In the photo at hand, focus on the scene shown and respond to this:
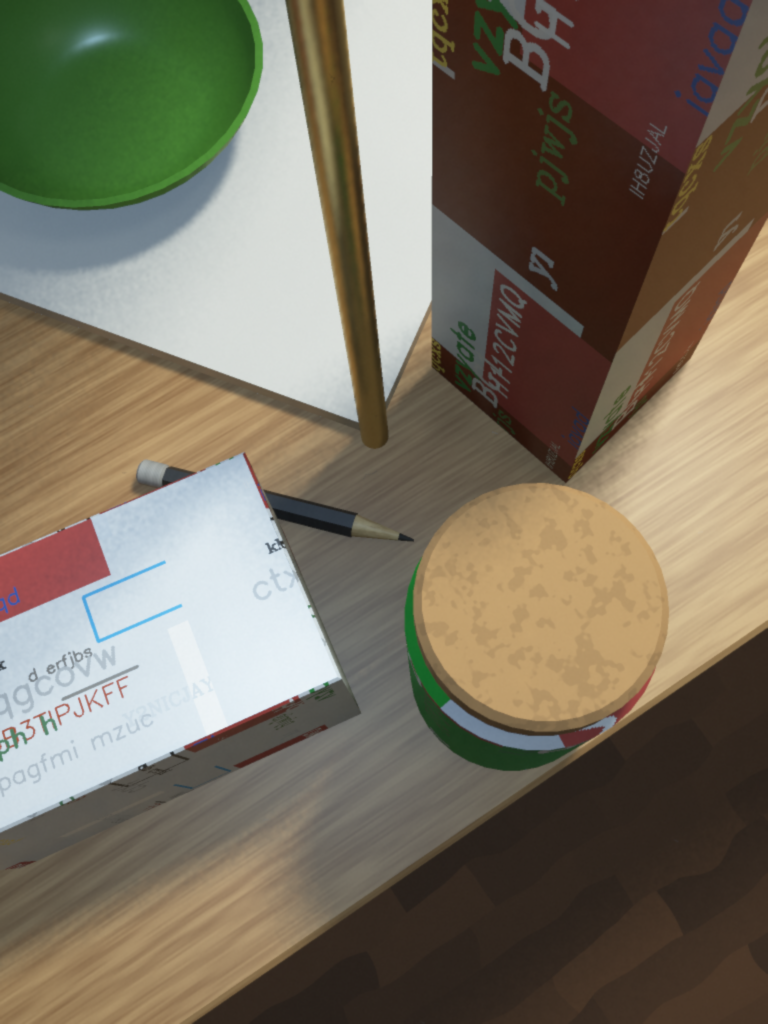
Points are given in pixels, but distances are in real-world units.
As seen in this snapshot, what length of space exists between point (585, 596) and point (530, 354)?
9.3 centimetres

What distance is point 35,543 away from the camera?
0.842ft

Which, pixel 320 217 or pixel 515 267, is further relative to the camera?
pixel 320 217

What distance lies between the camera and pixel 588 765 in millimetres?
958

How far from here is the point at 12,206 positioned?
0.38m

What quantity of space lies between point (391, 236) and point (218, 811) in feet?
0.71

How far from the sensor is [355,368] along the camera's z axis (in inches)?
11.21

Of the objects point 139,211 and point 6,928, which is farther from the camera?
point 139,211

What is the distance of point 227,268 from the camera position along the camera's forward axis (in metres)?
0.36

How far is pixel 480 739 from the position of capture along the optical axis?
230 mm

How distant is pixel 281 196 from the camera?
1.216ft

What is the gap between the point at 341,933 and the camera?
919 mm

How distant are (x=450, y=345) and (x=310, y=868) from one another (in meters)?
0.18

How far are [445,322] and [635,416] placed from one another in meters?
0.08

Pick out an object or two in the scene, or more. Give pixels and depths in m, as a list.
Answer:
- jar [532, 624]: 0.214 m

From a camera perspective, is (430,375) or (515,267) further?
(430,375)

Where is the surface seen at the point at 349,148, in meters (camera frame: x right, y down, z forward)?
(-0.007, -0.074, 0.194)

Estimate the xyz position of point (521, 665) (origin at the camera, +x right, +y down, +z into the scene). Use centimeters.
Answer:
(3.1, 3.4, 21.1)
